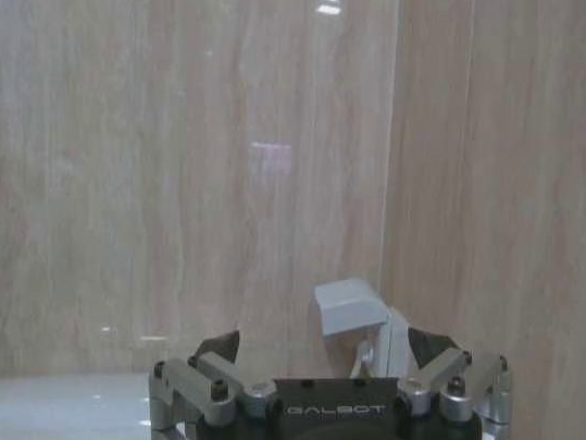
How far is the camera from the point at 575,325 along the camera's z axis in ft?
1.012

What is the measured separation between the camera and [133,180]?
0.649 meters

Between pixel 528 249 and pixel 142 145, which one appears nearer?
pixel 528 249

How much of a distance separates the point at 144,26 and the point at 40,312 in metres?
0.426

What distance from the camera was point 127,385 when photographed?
58.0 cm

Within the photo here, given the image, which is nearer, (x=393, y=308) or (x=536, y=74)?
(x=536, y=74)

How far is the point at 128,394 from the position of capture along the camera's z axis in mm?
549

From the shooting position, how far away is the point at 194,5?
2.102 ft

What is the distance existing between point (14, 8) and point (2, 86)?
0.099 m

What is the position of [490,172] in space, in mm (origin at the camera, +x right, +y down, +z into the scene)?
(255, -46, 436)

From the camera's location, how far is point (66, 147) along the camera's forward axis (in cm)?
63.3

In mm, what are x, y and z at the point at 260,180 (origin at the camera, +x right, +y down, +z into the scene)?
(-62, -57, 681)

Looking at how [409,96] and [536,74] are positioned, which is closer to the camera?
[536,74]

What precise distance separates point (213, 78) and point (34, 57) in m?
0.296

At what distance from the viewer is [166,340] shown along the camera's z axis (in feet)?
2.221

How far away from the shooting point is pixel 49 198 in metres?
0.636

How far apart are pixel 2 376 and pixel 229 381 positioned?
72.1 centimetres

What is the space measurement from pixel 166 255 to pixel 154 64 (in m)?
0.258

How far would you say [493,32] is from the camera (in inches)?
17.79

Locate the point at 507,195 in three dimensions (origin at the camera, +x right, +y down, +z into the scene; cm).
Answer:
(25.9, -2.2, 40.6)

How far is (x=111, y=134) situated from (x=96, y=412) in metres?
0.349
